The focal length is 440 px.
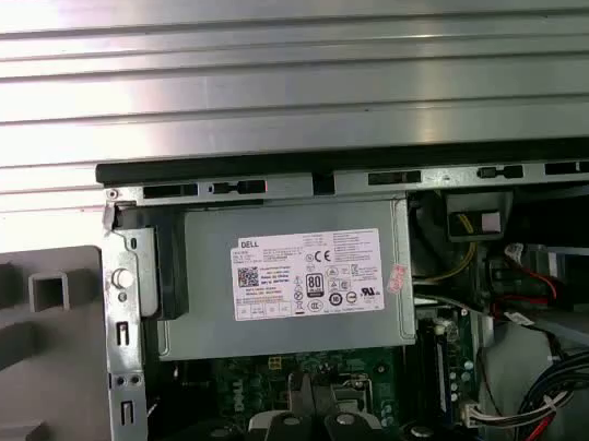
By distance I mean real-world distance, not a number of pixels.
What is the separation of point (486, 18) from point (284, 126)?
0.208 metres

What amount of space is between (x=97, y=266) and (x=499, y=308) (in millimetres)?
331

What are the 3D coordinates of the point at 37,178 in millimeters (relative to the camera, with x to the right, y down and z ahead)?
(-225, -37, 372)

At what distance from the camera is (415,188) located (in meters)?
0.220

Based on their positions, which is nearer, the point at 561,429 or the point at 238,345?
the point at 238,345

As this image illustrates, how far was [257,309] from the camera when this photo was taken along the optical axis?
0.224 metres

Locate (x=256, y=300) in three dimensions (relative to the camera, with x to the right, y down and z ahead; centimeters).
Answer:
(-2.0, 4.2, 22.4)

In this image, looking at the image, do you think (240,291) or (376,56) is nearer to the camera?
(240,291)

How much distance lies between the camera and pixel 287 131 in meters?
0.383

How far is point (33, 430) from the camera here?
0.349m

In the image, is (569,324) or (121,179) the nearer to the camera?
(121,179)

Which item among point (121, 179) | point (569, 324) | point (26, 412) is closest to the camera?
point (121, 179)

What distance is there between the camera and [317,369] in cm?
36.4

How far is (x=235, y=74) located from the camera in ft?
1.252

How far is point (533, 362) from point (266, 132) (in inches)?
12.44

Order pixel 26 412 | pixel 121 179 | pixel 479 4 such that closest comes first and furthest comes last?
pixel 121 179, pixel 26 412, pixel 479 4

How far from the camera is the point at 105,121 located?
14.79 inches

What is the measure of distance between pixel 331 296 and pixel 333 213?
0.142 feet

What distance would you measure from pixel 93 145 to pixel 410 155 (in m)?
0.283

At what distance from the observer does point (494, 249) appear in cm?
33.8

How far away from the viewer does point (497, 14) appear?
0.393 meters

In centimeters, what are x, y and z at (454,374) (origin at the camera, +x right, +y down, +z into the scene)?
(13.3, 12.9, 36.1)

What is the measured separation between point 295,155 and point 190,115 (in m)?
0.195
